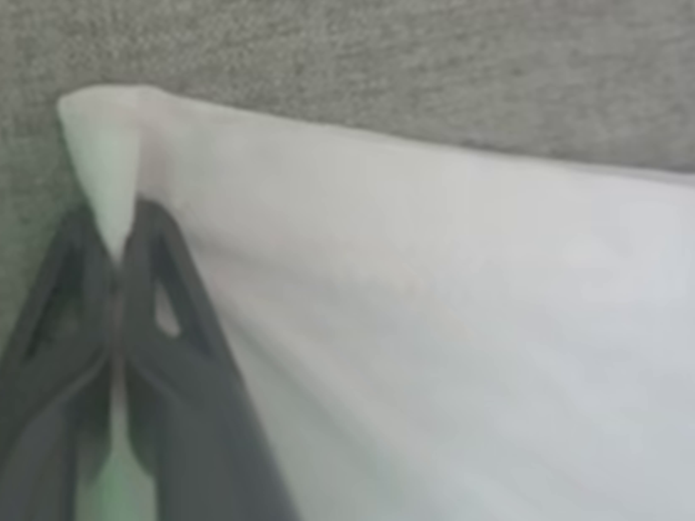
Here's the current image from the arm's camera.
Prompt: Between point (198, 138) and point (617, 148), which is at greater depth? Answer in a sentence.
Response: Measured from the camera, the farther of point (198, 138) and point (617, 148) is point (617, 148).

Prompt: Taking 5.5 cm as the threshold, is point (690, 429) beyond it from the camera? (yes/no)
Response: yes

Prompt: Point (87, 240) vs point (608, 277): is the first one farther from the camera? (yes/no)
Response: no

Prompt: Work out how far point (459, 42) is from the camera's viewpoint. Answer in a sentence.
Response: The distance from the camera to point (459, 42) is 10.2 cm.

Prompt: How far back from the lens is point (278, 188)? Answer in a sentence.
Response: The distance between the camera and point (278, 188) comes out to 9.5 cm.

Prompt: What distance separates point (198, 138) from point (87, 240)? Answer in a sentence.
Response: Going straight from point (198, 138) to point (87, 240) covers 1.7 cm.

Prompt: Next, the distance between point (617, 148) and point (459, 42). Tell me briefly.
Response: Straight-line distance, point (617, 148) to point (459, 42): 2.6 cm.

